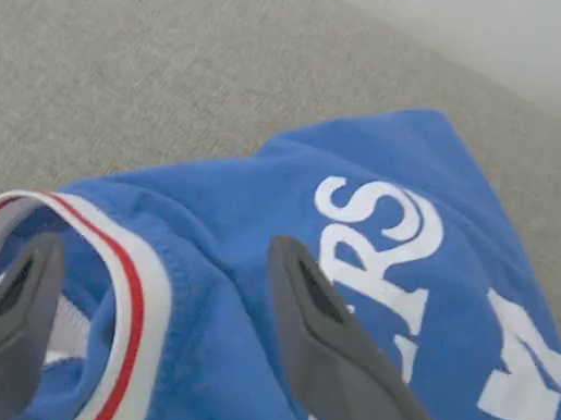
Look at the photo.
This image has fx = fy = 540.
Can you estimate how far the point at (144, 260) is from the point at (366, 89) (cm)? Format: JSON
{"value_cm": 18.2}
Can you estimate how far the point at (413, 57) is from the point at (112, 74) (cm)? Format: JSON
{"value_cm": 17.5}
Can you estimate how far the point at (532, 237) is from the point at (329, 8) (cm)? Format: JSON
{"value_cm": 16.3}
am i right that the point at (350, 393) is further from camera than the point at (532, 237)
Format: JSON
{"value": false}
